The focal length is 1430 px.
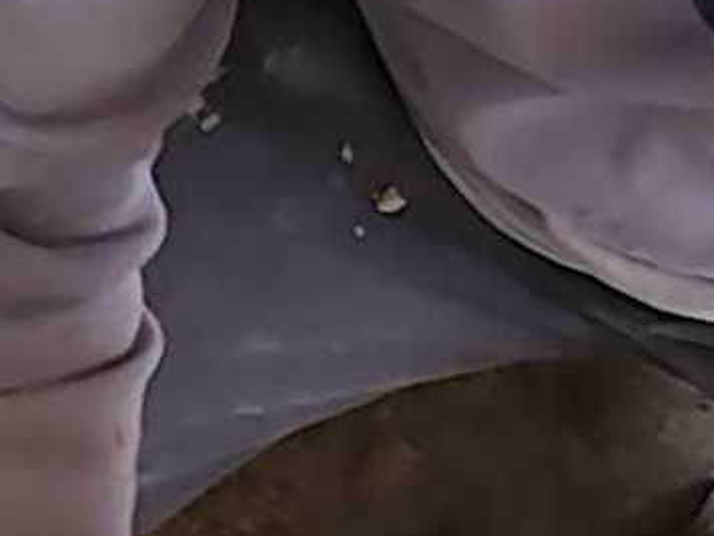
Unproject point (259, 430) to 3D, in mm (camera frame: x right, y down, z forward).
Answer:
(-37, 62, 544)

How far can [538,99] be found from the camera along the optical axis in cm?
41.1

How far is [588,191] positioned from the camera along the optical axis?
1.408ft

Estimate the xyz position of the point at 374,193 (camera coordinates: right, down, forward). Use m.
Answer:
(0.006, -0.027, 0.518)

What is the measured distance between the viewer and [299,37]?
1.682 ft

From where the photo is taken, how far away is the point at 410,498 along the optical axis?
2.556ft

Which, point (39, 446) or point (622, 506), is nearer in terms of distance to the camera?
point (39, 446)

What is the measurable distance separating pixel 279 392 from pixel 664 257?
164mm

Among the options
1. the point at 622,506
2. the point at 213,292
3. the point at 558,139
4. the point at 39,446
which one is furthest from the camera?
the point at 622,506

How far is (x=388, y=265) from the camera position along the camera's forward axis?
0.521 m

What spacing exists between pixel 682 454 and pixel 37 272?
1.603 feet

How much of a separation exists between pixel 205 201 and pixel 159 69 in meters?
0.125

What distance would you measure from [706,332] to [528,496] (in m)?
0.299

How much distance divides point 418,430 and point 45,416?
43.1 centimetres

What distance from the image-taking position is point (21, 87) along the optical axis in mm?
347

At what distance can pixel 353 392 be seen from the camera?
0.545 metres

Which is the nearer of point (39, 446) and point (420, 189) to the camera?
point (39, 446)

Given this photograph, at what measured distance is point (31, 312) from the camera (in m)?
0.384

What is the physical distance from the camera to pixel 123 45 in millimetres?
355

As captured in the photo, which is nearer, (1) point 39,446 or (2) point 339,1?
(1) point 39,446

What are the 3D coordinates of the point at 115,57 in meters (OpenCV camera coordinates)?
(-0.060, -0.052, 0.356)

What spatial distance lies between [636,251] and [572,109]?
5.6cm

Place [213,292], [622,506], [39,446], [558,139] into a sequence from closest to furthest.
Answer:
[39,446] → [558,139] → [213,292] → [622,506]
